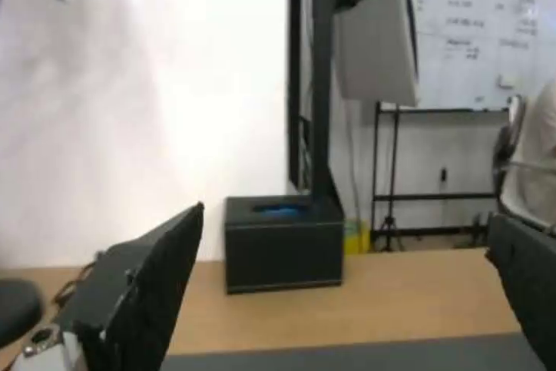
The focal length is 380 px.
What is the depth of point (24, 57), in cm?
59.7
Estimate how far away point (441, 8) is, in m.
2.695
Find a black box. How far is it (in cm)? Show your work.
Location: (284, 242)
Edges: (225, 245), (343, 242)
Size in pixels = √((343 − 225)² + (245 − 242)²) = 118 px
Actual size ≈ 19.2 cm
Depth = focal length × actual size / size in pixels = 380 × 19.2 / 118 = 61.8 cm
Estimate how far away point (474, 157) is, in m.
3.222
